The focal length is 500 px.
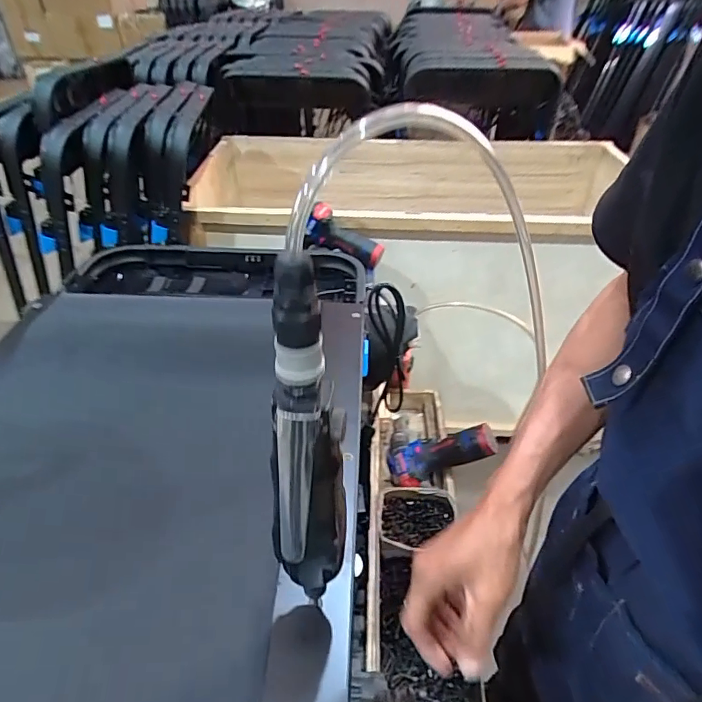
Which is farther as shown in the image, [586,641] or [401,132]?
[401,132]

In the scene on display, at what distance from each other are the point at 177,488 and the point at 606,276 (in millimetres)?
1177

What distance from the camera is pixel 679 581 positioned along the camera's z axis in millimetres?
311

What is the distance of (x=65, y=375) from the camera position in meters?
0.581

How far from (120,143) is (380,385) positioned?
719 mm

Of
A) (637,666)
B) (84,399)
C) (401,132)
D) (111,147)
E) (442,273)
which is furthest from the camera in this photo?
(401,132)

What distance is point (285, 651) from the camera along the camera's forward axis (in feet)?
1.240

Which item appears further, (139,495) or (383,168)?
(383,168)

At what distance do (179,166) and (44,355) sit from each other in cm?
64.0

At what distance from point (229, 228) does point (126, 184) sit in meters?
0.237

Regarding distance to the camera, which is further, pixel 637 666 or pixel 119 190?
pixel 119 190

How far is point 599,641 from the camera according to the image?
44.9 centimetres

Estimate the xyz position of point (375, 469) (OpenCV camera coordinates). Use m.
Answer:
(0.041, 0.195, 0.819)

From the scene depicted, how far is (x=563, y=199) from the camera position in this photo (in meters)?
1.783

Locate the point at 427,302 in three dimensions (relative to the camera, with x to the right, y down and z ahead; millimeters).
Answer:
(204, -128, 1328)

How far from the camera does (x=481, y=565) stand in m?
0.398

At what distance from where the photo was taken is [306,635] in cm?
38.6

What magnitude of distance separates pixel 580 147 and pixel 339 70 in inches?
32.24

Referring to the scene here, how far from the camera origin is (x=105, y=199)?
1078 mm

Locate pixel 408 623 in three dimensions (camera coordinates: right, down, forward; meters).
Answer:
(0.047, 0.227, 0.413)

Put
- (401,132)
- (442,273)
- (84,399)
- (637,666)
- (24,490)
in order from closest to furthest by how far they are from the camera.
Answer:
(637,666) < (24,490) < (84,399) < (442,273) < (401,132)

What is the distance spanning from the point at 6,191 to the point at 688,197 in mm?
1249

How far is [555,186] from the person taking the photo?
1737 millimetres
